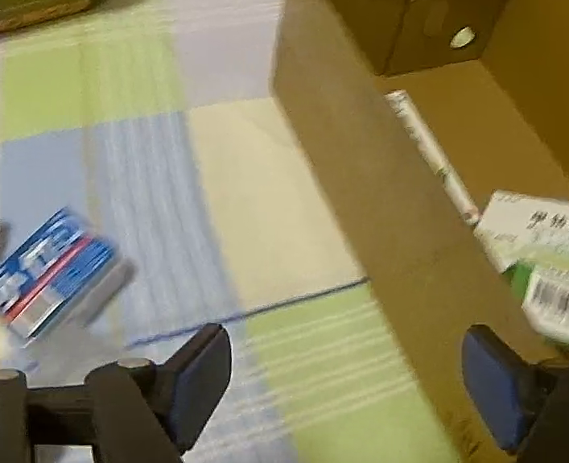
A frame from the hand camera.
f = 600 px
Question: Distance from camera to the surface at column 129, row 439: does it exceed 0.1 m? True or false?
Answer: false

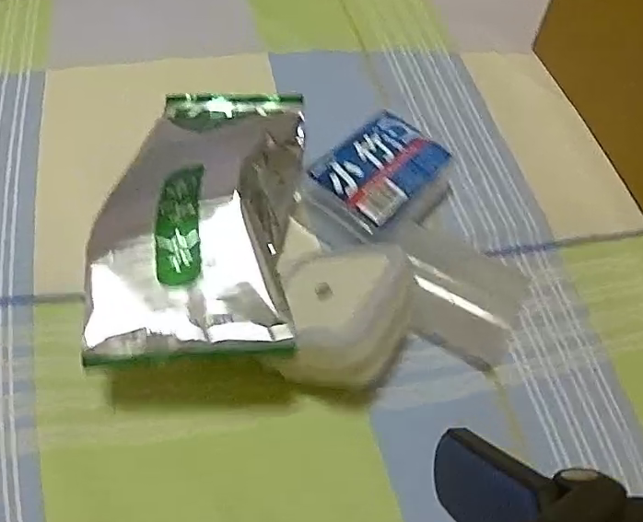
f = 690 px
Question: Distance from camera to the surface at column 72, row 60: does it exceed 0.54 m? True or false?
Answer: false

